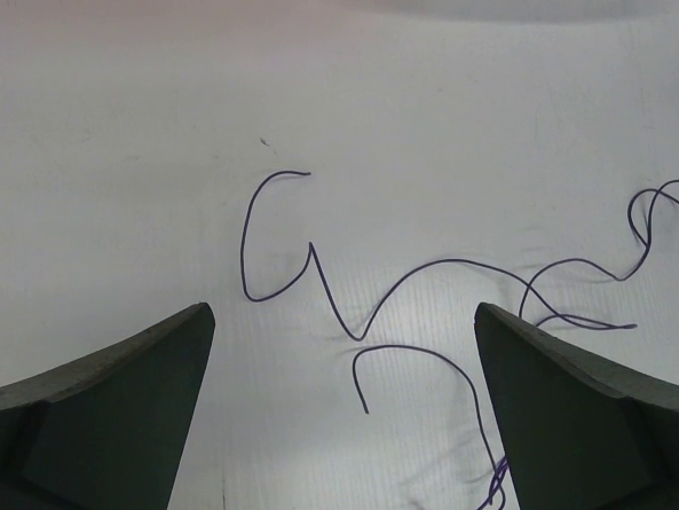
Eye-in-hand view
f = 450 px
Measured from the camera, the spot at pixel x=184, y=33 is 0.312 m away.
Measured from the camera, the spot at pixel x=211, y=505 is 0.267 m away.
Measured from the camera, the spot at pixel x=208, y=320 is 0.149 m away.
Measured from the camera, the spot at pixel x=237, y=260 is 0.291 m away.
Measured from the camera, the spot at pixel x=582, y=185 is 0.330 m away.
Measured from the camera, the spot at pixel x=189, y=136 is 0.300 m away.
